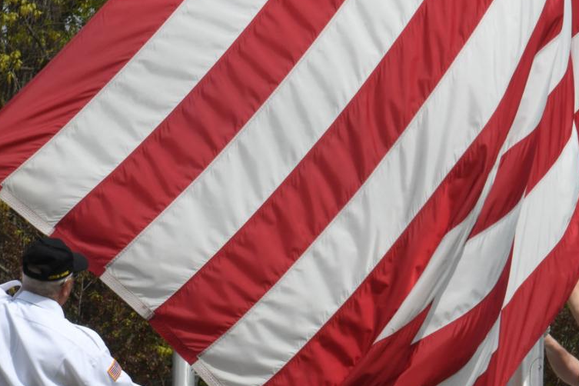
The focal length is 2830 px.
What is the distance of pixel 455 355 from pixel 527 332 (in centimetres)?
93

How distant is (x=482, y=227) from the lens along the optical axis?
11.4 m

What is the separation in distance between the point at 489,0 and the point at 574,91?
1.94 metres

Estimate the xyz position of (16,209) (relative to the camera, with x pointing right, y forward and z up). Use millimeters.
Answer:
(-1002, 10394, -61)

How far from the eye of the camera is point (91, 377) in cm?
1074

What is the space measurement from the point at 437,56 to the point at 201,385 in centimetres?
2977

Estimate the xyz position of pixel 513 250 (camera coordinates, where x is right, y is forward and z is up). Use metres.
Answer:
(0.97, 12.21, -0.25)

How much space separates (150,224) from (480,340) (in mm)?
1631

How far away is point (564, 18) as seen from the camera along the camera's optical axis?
481 inches

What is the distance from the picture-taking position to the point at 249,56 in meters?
11.0

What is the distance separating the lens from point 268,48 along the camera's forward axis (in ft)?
36.4

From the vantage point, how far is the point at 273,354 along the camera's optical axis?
35.3 ft

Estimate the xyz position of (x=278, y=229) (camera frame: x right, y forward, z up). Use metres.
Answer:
(-0.04, 10.90, -0.14)

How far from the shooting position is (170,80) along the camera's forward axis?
35.4 feet

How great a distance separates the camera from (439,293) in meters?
11.3

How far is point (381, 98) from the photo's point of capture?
1128 cm

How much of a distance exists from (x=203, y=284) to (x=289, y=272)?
0.41 m

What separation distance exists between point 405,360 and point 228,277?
0.85m
